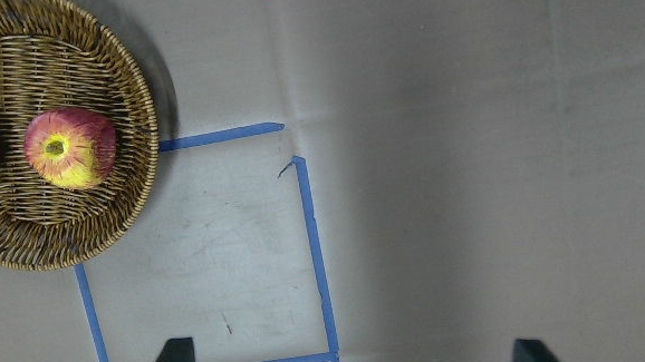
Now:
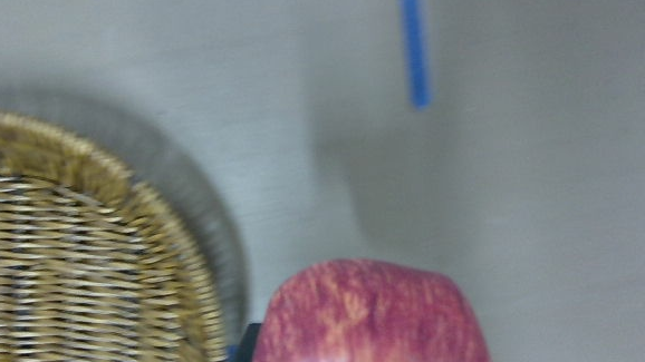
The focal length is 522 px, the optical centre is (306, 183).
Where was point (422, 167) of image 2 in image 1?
[270, 23]
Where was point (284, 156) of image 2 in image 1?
[189, 18]
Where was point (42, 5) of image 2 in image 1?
out of view
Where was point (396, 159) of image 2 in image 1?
[255, 18]
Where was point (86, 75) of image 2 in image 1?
out of view
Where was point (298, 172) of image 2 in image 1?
[198, 28]
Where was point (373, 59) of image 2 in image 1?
out of view
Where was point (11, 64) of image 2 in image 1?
out of view
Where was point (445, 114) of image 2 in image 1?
out of view
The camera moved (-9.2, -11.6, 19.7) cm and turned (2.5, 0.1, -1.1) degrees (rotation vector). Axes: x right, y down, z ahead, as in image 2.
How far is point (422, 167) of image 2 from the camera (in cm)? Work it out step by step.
Match in image 1: (270, 23)
Lens distortion: small
Corrected for the turn = (270, 23) rotated by (-2.5, -0.1, 1.1) degrees = (272, 47)
Shift in x = 272 - 422 = -150 px
Pixels from centre = 272 - 306 = -34 px
Depth = (focal length * move right - pixels from centre * move ahead) / shift = (522 * (-9.2) - (-34) * 19.7) / (-150) = (-4802.4 - (-669.8)) / (-150) = -4132.6 / (-150) = 27.6 cm
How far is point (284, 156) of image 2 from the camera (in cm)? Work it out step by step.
Match in image 1: (189, 18)
Lens distortion: small
Corrected for the turn = (189, 18) rotated by (-2.5, -0.1, 1.1) degrees = (192, 40)
Shift in y = 40 - 156 = -116 px
Pixels from centre = 40 - 183 = -143 px
Depth = (focal length * move down - pixels from centre * move ahead) / shift = (522 * (-11.6) - (-143) * 19.7) / (-116) = (-6055.2 - (-2817.1)) / (-116) = -3238.1 / (-116) = 27.9 cm
